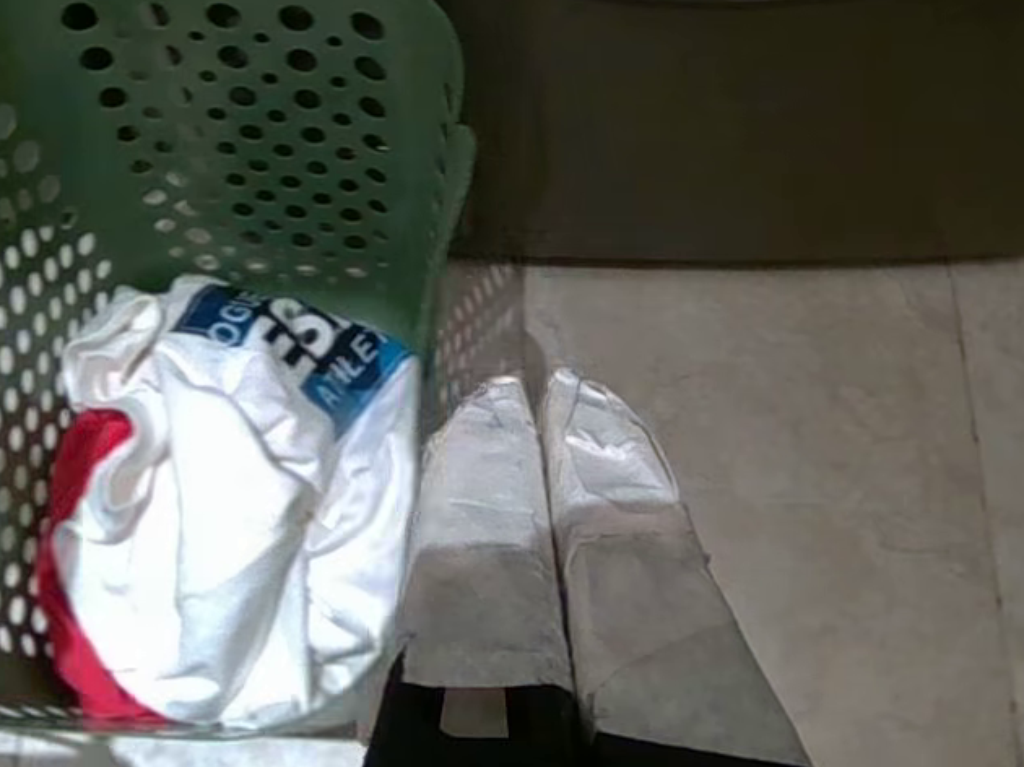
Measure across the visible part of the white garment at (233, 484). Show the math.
Actual size: about 26.1 cm
Endpoints: (219, 725), (246, 292)
Size in the image = sqrt((246 - 219)^2 + (725 - 292)^2) = 434 px
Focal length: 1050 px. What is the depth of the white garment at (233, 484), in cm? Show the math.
Depth = focal length * actual size / size in the image = 1050 * 26.1 / 434 = 63.1 cm
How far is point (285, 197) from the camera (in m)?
0.689
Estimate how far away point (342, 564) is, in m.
0.596
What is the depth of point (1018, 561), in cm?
72.0
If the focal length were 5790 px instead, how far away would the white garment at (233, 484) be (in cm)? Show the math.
Depth = focal length * actual size / size in the image = 5790 * 26.1 / 434 = 348.2 cm
